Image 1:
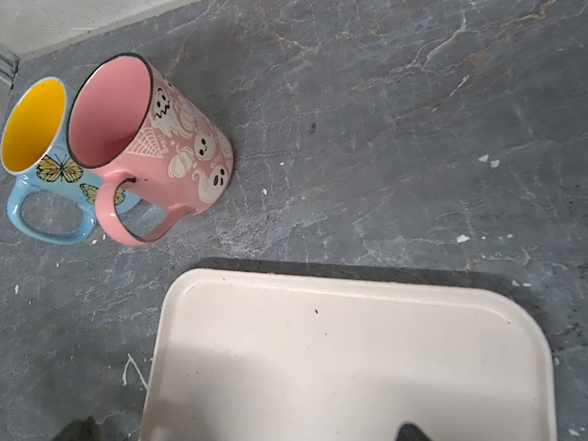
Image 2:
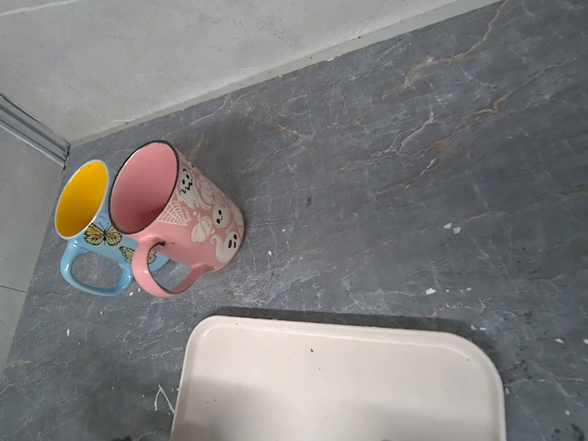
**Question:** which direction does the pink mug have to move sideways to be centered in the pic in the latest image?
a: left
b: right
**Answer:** b

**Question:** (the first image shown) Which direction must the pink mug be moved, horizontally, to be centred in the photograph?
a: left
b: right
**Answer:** b

